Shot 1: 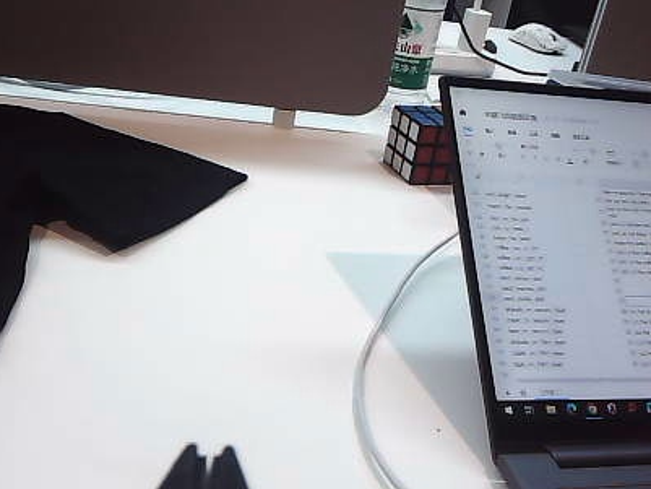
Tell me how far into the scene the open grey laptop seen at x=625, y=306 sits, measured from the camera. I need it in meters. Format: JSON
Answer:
{"answer_m": 0.41}
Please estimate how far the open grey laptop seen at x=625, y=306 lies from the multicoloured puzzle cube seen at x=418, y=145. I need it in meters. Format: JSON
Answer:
{"answer_m": 0.30}
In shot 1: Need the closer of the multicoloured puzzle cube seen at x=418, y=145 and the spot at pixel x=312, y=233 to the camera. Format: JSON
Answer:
{"answer": "spot at pixel x=312, y=233"}
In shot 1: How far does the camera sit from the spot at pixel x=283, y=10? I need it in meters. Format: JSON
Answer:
{"answer_m": 0.70}
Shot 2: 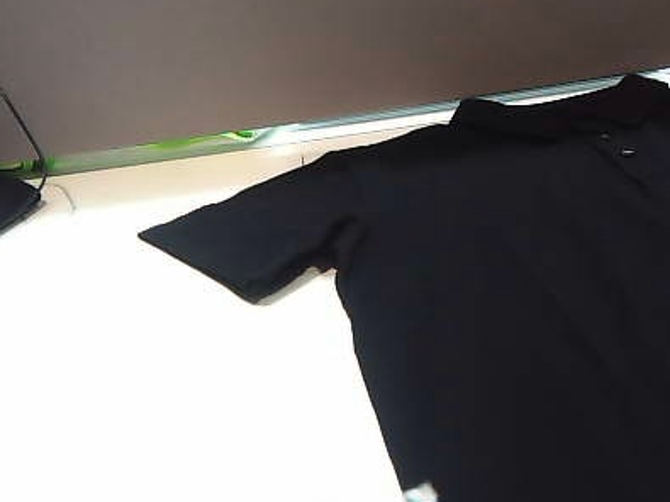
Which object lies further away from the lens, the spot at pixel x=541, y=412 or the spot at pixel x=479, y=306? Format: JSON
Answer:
{"answer": "spot at pixel x=479, y=306"}
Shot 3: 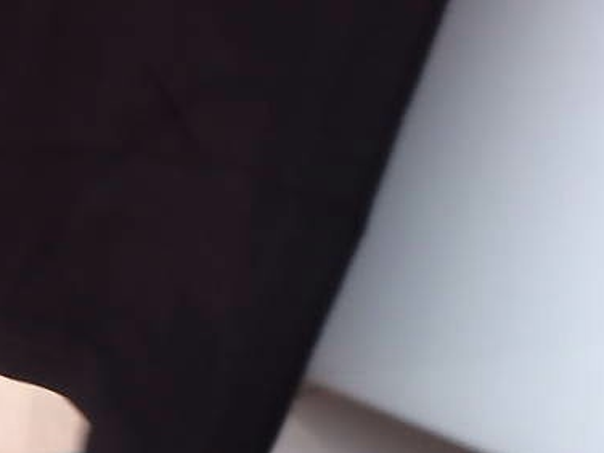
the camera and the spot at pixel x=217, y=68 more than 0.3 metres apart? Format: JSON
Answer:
{"answer": false}
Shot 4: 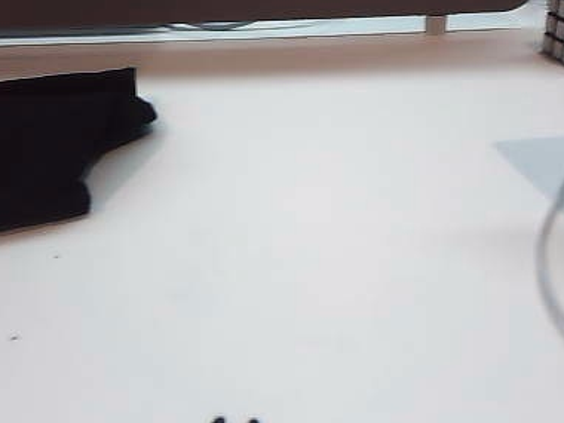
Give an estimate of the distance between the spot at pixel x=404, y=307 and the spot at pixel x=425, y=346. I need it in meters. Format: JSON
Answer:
{"answer_m": 0.03}
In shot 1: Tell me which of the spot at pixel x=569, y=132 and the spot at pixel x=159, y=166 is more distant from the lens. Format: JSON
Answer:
{"answer": "spot at pixel x=159, y=166"}
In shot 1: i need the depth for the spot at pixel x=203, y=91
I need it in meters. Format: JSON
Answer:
{"answer_m": 0.74}
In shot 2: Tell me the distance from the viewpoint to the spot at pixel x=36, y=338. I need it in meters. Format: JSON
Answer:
{"answer_m": 0.48}
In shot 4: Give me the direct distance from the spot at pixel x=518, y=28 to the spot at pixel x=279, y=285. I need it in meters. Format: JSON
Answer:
{"answer_m": 0.50}
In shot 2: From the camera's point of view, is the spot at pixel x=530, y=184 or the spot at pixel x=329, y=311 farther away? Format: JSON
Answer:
{"answer": "spot at pixel x=530, y=184"}
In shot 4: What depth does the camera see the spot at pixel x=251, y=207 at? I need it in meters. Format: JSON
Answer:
{"answer_m": 0.44}
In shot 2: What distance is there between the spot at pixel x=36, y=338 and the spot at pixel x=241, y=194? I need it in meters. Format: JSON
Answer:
{"answer_m": 0.22}
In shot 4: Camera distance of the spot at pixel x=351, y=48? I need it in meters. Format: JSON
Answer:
{"answer_m": 0.70}
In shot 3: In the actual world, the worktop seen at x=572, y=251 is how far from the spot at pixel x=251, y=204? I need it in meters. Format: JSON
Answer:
{"answer_m": 0.07}
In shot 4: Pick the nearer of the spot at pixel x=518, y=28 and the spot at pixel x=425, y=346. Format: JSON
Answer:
{"answer": "spot at pixel x=425, y=346"}
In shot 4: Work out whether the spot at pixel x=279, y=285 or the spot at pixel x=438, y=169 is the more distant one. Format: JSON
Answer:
{"answer": "spot at pixel x=438, y=169"}
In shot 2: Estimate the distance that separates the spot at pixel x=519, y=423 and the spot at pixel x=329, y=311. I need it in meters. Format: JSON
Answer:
{"answer_m": 0.15}
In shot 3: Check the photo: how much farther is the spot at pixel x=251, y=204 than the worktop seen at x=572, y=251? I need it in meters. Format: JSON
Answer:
{"answer_m": 0.03}
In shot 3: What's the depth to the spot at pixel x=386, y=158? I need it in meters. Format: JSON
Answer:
{"answer_m": 0.15}
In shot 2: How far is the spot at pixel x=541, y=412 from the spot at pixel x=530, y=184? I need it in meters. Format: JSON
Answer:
{"answer_m": 0.27}
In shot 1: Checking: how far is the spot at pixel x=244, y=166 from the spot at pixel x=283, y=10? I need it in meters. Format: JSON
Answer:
{"answer_m": 0.16}
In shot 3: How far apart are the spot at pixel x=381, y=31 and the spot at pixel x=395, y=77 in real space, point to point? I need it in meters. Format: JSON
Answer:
{"answer_m": 0.01}
